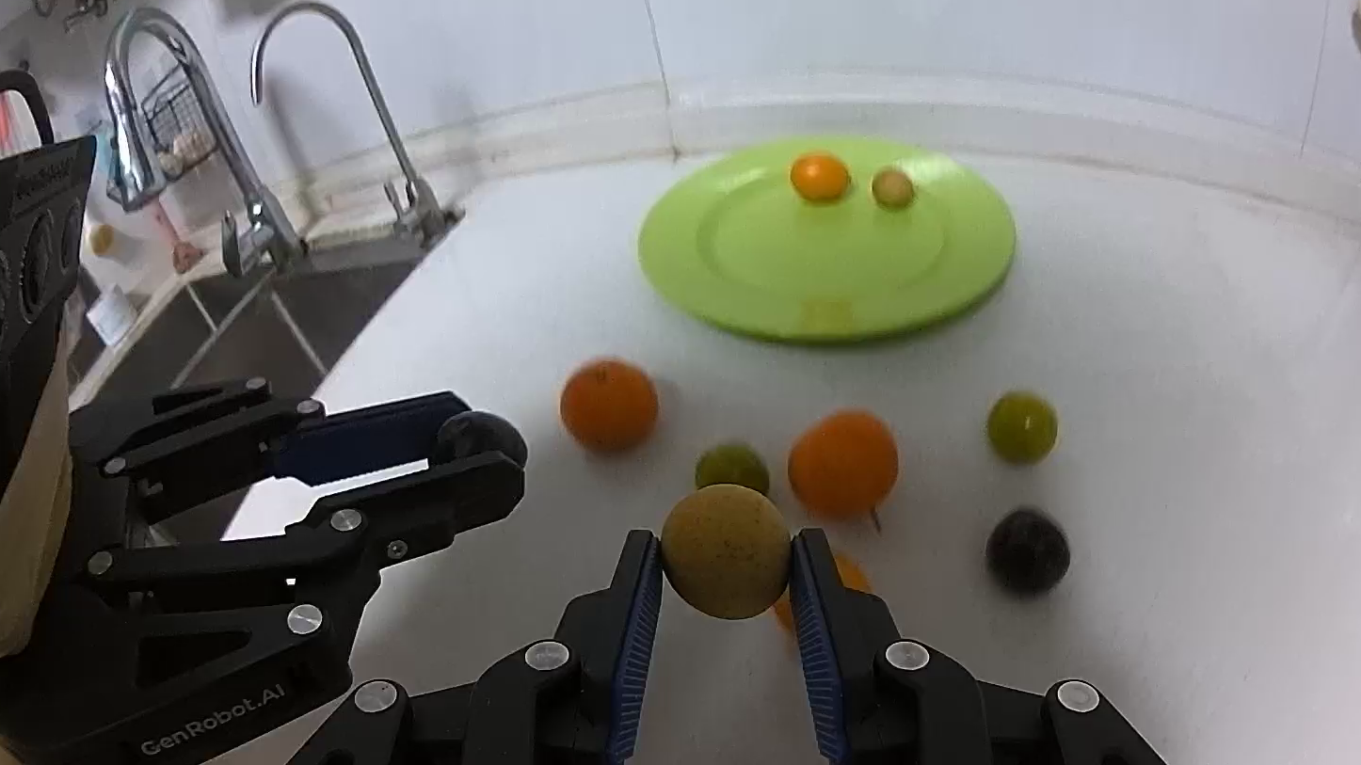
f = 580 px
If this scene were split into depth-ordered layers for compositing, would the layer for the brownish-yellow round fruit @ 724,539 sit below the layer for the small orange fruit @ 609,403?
no
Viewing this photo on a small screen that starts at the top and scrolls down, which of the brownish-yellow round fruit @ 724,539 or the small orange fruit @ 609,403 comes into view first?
the small orange fruit
